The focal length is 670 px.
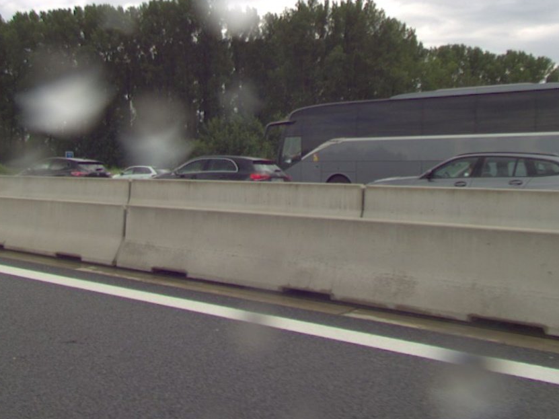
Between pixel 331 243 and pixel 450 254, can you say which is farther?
pixel 331 243

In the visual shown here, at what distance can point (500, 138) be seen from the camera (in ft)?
65.4

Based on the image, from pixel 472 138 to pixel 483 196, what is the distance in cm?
1024

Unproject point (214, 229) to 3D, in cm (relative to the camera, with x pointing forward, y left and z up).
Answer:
(797, 78, -23)

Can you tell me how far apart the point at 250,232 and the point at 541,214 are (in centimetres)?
478

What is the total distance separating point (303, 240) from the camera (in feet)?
23.6

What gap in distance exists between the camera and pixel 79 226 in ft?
30.9

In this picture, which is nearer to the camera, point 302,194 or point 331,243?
point 331,243

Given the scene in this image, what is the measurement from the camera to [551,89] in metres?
19.2

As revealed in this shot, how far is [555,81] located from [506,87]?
4.23 ft

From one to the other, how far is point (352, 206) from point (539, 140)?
960cm

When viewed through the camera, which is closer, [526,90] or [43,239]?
[43,239]

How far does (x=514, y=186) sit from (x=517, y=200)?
78.2 inches

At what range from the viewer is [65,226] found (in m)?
9.62

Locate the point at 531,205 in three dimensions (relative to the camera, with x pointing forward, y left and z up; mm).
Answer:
(10246, -3620, 84)

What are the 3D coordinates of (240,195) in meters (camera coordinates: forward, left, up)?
(13.39, 0.80, 0.28)

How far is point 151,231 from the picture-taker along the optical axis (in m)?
8.54

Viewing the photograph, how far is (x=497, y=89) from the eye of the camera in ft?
65.8

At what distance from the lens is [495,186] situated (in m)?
12.4

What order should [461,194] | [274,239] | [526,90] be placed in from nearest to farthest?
1. [274,239]
2. [461,194]
3. [526,90]

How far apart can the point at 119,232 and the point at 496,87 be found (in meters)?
14.4

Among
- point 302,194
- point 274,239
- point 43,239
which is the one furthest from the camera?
point 302,194

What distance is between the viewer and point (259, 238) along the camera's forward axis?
7586 millimetres
